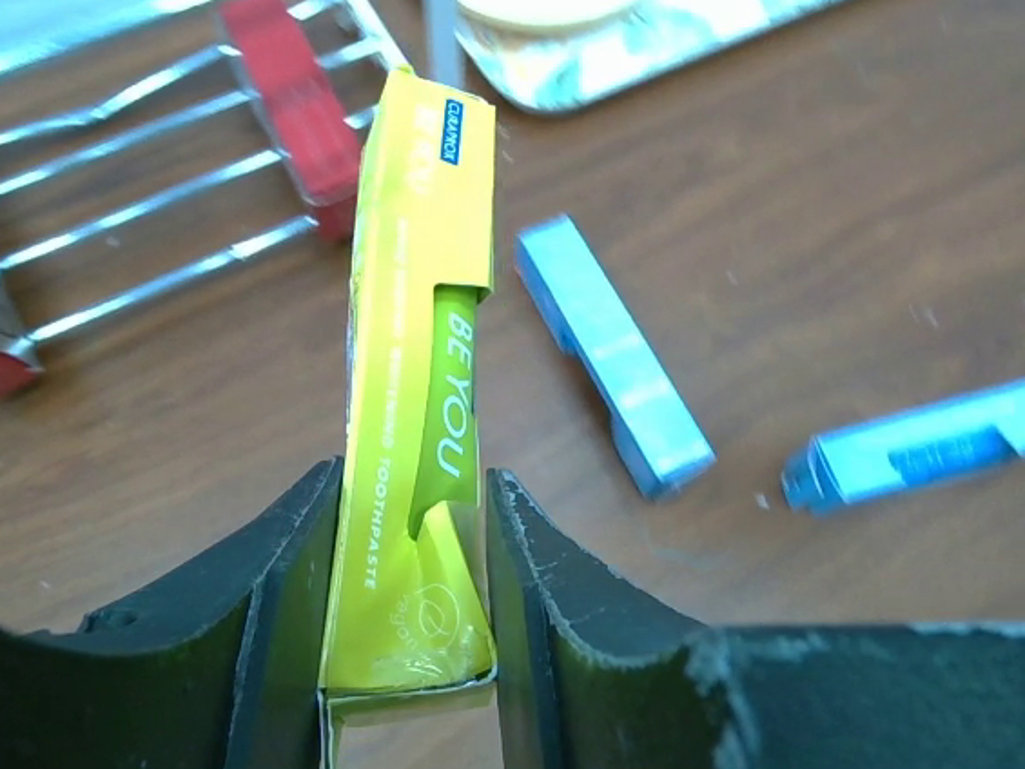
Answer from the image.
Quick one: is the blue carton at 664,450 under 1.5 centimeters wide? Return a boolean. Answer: false
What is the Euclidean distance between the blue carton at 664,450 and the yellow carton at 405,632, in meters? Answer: 0.257 meters
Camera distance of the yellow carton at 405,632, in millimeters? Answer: 124 millimeters
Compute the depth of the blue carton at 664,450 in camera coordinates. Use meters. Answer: 0.355 meters
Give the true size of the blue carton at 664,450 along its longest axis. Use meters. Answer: 0.165 meters
